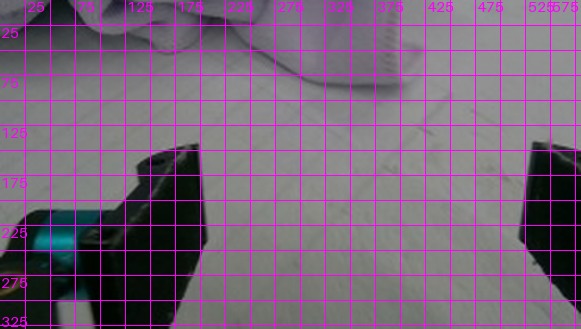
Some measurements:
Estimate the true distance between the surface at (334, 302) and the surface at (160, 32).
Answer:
The distance is about 132 mm.
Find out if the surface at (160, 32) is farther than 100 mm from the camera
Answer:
yes
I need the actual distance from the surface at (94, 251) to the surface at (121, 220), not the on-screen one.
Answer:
That's roughly 7 mm.
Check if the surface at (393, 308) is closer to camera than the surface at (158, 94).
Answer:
yes
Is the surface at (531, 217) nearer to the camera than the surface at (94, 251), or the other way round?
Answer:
The surface at (94, 251) is in front.
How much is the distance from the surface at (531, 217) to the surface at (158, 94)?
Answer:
Around 141 mm.
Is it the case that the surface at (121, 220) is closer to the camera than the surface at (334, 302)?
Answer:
yes
